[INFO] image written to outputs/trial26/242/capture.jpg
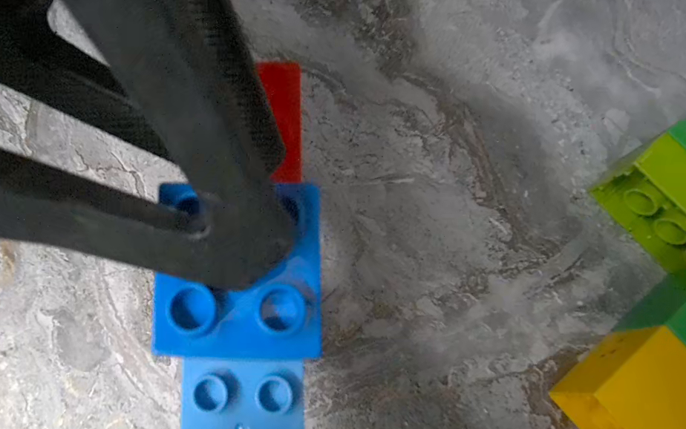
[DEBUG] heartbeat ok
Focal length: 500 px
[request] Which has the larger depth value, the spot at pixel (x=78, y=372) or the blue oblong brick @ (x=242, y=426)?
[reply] spot at pixel (x=78, y=372)
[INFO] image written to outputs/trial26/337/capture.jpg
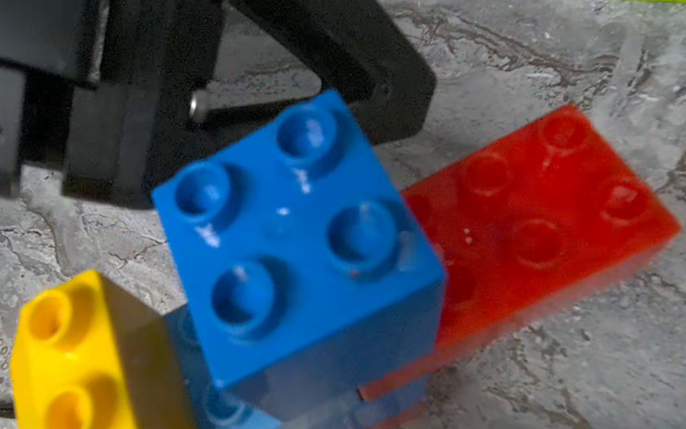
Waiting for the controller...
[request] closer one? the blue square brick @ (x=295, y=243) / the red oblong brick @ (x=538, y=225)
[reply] blue square brick
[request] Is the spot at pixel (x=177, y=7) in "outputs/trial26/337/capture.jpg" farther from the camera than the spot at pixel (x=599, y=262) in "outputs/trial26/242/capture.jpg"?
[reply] no
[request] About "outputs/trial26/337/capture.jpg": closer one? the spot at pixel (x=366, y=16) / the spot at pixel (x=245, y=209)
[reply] spot at pixel (x=245, y=209)
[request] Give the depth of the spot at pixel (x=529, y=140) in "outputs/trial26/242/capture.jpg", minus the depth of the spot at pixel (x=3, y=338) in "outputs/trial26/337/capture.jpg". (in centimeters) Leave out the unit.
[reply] 5.7
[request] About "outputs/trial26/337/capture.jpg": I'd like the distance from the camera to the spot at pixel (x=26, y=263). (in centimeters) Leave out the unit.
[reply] 22.7
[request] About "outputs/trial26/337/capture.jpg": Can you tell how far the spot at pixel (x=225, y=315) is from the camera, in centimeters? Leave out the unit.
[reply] 6.9
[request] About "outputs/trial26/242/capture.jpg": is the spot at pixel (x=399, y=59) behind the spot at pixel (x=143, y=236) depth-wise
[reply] yes
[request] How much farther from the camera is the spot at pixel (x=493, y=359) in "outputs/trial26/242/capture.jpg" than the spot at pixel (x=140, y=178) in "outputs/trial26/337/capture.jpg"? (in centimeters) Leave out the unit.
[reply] 14.3
